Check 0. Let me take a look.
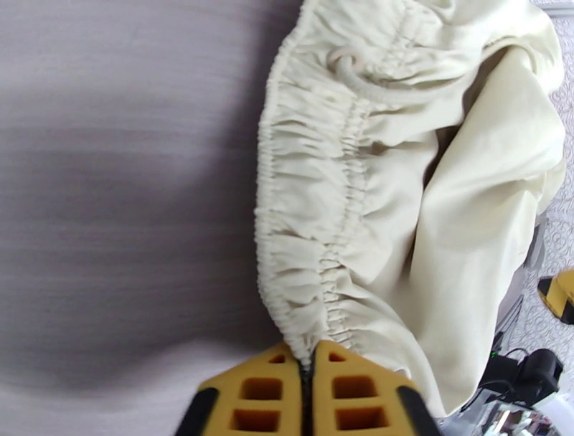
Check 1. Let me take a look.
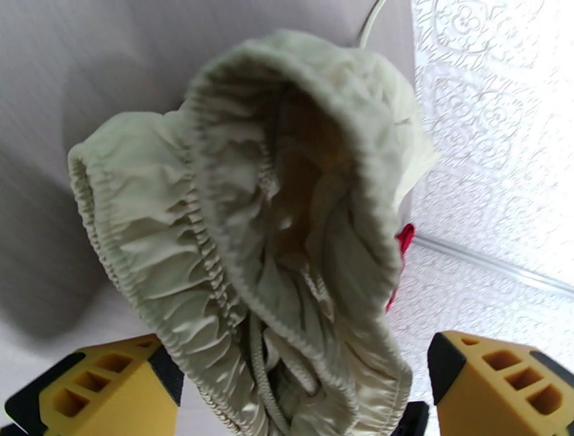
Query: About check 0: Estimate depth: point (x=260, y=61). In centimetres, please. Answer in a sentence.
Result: Point (x=260, y=61) lies at roughly 10.4 centimetres from the camera.
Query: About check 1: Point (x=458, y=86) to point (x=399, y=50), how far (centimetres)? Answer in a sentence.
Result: The 3D distance between point (x=458, y=86) and point (x=399, y=50) comes to 14.9 centimetres.
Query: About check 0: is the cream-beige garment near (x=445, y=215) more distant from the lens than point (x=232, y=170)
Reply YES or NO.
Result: YES
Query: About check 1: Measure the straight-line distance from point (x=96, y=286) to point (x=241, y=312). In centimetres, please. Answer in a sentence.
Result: The real-world distance between point (x=96, y=286) and point (x=241, y=312) is approximately 5.9 centimetres.
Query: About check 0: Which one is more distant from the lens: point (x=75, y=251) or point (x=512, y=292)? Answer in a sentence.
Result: Comparing point (x=512, y=292) and point (x=75, y=251), the more distant object is point (x=512, y=292).
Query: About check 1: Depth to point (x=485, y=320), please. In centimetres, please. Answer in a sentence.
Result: From the lens, point (x=485, y=320) is about 72.1 centimetres away.
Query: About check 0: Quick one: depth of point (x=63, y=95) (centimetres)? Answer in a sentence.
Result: The estimated depth of point (x=63, y=95) from the camera is 6.4 centimetres.
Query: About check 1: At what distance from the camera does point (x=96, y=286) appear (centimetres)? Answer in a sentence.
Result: The depth at point (x=96, y=286) is 8.9 centimetres.
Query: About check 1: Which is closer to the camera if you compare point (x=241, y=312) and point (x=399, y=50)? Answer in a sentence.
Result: For point (x=241, y=312) versus point (x=399, y=50), closer to the camera is point (x=241, y=312).
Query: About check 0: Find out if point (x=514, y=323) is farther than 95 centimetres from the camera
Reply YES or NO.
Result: NO
